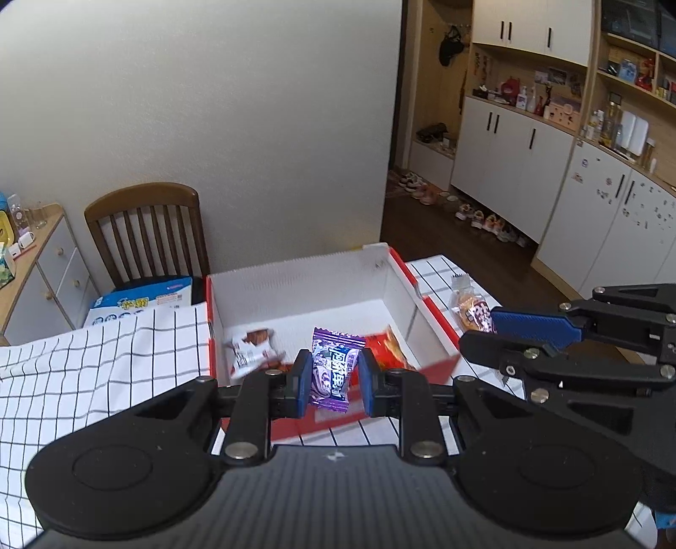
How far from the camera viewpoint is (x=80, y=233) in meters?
0.86

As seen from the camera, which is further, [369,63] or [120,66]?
[369,63]

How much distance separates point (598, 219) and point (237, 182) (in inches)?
75.01

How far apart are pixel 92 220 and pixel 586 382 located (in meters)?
1.21

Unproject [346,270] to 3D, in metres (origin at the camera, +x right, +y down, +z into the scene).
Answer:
(0.018, -0.017, 0.480)

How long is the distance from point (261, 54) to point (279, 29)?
0.11 metres

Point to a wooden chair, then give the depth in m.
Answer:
(148, 232), 0.985 m

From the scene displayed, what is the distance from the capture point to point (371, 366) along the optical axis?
0.388 feet

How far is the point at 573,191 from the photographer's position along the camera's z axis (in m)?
1.46

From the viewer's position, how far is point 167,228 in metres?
0.97

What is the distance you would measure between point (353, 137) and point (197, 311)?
35.98 inches

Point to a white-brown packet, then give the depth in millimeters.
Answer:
(249,351), 399 millimeters

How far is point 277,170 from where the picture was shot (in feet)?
3.56

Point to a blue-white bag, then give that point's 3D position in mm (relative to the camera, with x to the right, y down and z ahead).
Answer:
(144, 298), at (-642, 56, 932)

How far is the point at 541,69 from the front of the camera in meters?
1.55

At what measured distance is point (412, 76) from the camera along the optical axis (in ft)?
7.90

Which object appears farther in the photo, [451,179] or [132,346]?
[451,179]

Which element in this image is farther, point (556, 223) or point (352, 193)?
point (556, 223)

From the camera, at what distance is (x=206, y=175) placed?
0.98m

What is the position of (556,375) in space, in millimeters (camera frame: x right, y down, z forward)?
(84, 36, 95)

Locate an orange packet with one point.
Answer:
[391, 349]

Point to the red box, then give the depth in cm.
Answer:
(435,325), 37.9 cm

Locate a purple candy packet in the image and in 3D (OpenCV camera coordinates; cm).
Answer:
(334, 368), at (0.0, 4.1, 14.6)
